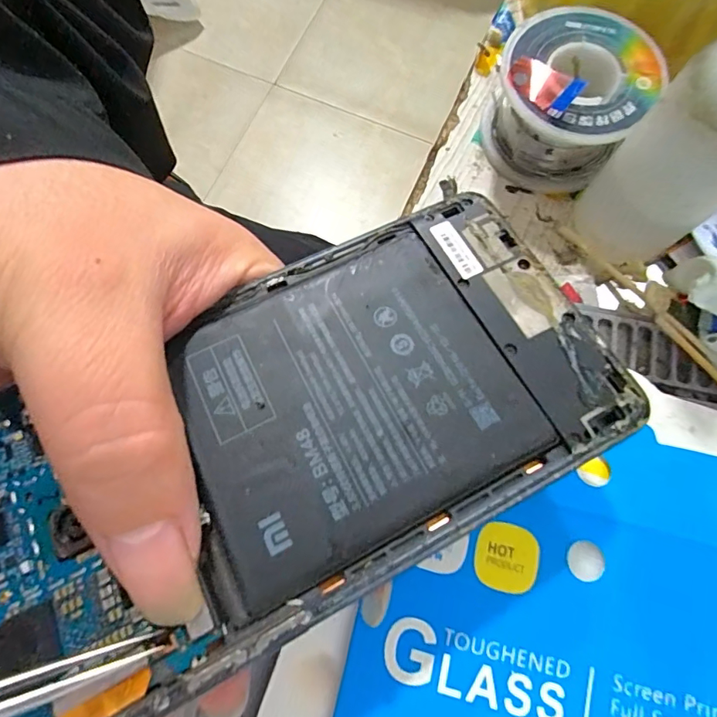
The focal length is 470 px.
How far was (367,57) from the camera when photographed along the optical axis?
1.137 meters

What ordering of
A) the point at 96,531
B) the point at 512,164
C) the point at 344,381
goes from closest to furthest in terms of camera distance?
1. the point at 96,531
2. the point at 344,381
3. the point at 512,164

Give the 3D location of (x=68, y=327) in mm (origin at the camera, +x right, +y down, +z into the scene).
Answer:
(-50, -5, 80)

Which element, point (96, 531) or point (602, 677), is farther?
point (602, 677)

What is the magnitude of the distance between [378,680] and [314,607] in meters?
0.048

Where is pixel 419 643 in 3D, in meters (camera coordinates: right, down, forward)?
(0.016, 0.075, 0.126)

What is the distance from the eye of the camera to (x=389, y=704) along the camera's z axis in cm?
12.3

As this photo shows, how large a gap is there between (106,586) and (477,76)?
0.213 metres

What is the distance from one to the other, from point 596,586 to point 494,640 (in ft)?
0.104

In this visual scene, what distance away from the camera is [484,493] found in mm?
102

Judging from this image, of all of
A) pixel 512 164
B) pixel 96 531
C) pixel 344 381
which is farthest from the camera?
pixel 512 164

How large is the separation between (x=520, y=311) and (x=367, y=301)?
3.8cm

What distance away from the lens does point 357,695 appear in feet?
0.410

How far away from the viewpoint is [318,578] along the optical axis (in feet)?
0.312

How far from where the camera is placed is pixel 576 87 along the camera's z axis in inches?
5.72

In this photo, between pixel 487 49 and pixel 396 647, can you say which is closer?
pixel 396 647

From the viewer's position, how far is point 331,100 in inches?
42.34

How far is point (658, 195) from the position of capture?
0.134m

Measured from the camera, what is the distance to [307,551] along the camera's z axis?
9.6 centimetres

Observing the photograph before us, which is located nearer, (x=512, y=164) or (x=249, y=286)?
(x=249, y=286)

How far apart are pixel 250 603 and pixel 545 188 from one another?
0.168m

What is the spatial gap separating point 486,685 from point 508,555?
0.032 meters

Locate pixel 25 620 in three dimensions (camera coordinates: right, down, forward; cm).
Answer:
(-6.4, 5.0, 9.1)
